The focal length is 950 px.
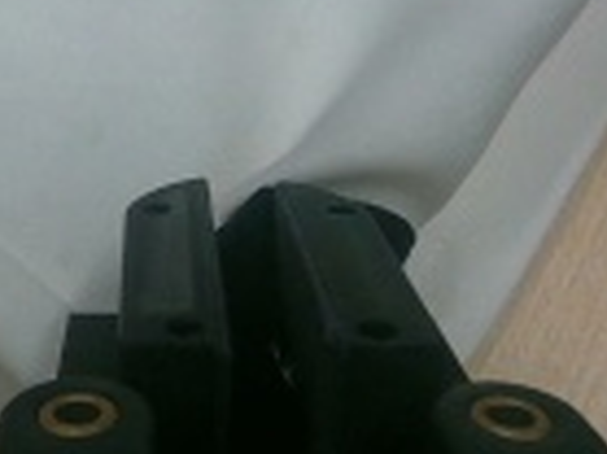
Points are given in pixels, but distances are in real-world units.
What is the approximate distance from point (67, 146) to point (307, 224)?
0.143 ft

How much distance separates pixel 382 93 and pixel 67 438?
0.081 m

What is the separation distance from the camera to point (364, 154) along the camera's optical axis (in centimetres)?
12.7

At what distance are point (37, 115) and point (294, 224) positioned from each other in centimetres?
4.8

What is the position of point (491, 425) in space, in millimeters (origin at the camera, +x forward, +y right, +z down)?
(71, 13, 14)

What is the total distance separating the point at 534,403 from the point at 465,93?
0.235 feet

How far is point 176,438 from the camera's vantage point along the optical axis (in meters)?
0.075

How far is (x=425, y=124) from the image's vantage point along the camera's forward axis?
0.133m

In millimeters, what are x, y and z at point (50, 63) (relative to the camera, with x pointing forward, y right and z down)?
(131, -36, -23)

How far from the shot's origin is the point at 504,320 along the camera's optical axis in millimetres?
139

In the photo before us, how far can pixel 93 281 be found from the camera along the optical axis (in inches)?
4.58

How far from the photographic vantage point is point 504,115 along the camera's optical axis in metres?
0.148

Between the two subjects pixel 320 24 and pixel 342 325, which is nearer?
pixel 342 325

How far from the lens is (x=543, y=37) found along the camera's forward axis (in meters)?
0.152

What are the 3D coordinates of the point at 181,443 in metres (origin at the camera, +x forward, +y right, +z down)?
(0.075, -0.010, 0.017)

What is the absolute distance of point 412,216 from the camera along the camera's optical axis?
0.135 meters

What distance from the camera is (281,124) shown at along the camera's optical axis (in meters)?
0.130

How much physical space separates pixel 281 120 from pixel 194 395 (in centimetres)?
6.2
